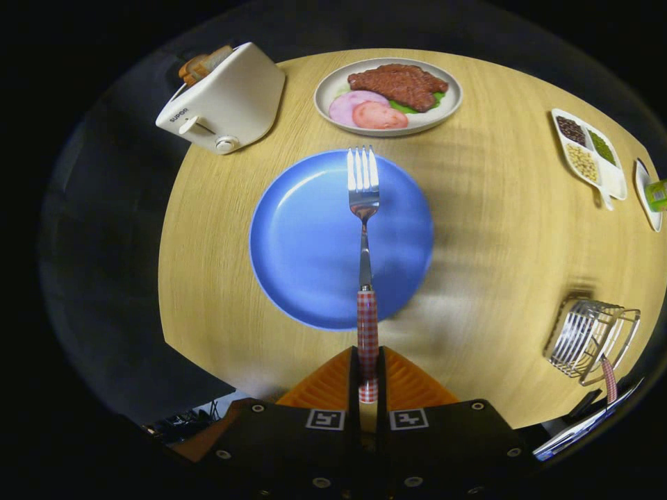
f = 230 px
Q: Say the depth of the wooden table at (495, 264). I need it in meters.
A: 0.200 m.
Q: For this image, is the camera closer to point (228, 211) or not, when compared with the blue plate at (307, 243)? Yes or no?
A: No.
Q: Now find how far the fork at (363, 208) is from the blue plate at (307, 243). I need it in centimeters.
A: 11.8 cm.
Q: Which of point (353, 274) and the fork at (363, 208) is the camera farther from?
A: Point (353, 274).
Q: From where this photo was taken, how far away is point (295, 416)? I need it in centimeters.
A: 6.2 cm.
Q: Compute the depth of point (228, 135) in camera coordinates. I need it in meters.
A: 0.275 m.
